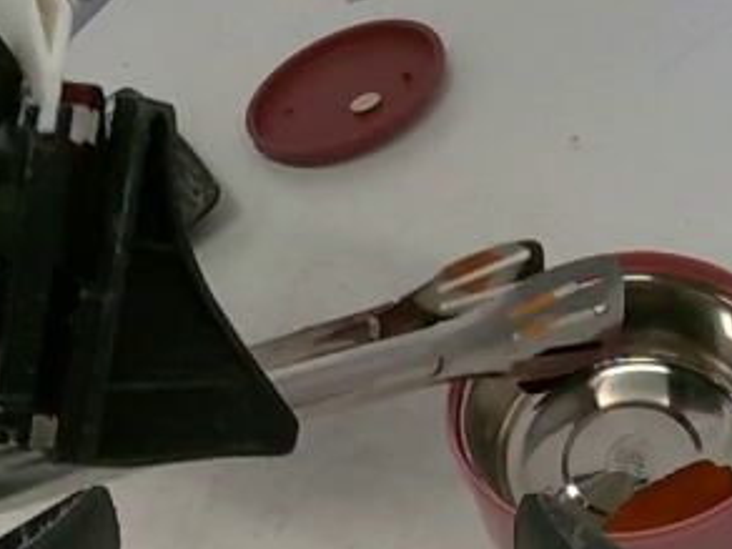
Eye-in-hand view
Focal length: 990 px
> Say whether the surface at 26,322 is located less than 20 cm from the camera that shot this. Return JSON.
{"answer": false}
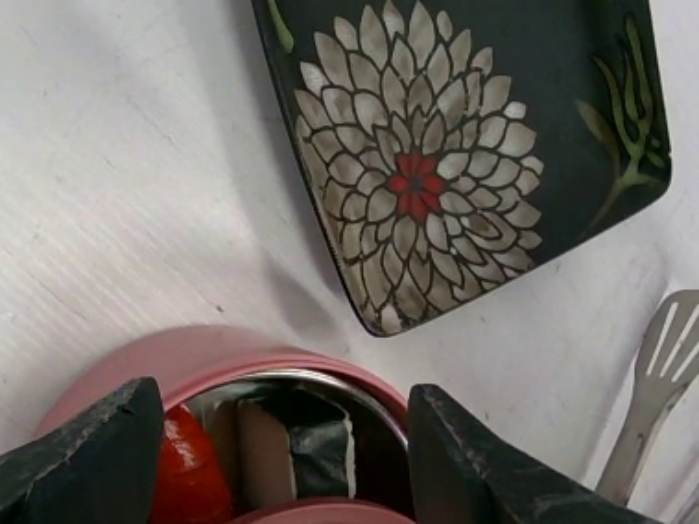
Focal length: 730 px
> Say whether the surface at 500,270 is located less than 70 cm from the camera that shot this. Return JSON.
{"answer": true}
